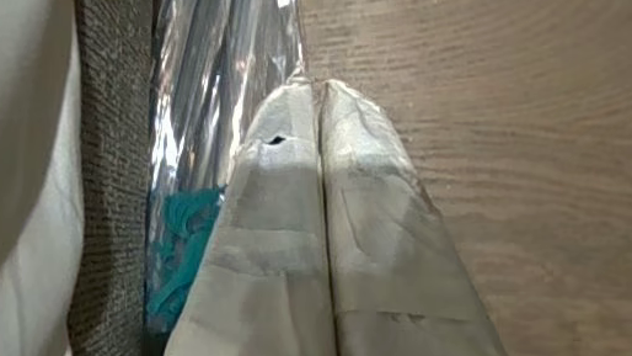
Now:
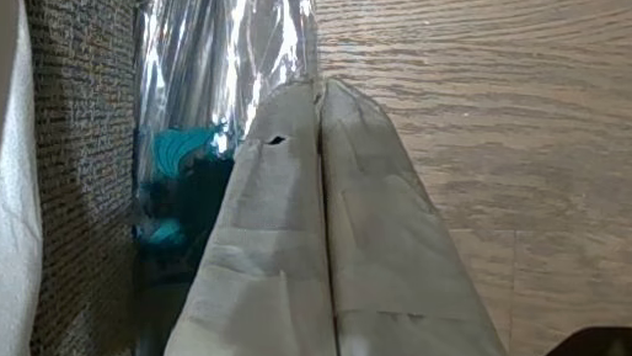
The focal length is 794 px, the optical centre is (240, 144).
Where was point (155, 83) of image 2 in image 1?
[167, 151]
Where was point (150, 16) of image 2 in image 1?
[164, 93]
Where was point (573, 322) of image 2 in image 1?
out of view
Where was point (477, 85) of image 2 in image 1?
[457, 161]
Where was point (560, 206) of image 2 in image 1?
[538, 273]
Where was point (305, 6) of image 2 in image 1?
hidden
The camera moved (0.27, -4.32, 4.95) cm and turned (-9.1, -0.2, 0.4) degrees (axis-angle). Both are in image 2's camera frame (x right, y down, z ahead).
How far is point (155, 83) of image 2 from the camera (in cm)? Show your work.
Match in image 1: (167, 151)
Lens distortion: small
Without the rotation = (167, 151) rotated by (9.1, 0.2, -0.4) degrees = (169, 25)
Shift in y = 25 − 83 = -58 px
Pixels from centre = 25 − 144 = -119 px
Depth = (focal length × move down − pixels from centre × move ahead) / shift = (794 × (-4.32) − (-119) × 4.95) / (-58) = (-3430.08 − (-589.05)) / (-58) = -2841.03 / (-58) = 49.0 cm
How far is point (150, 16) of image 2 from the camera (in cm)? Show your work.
Match in image 1: (164, 93)
Lens distortion: small
Without the rotation = (164, 93) rotated by (9.1, 0.2, -0.4) degrees = (164, -35)
Shift in y = -35 − 16 = -51 px
Pixels from centre = -35 − 144 = -179 px
Depth = (focal length × move down − pixels from centre × move ahead) / shift = (794 × (-4.32) − (-179) × 4.95) / (-51) = (-3430.08 − (-886.05)) / (-51) = -2544.03 / (-51) = 49.9 cm
